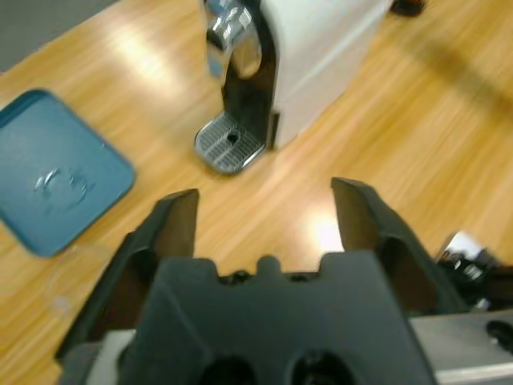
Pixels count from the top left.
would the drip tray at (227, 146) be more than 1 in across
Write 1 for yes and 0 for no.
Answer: 1
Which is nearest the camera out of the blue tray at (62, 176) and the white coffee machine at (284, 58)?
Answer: The white coffee machine
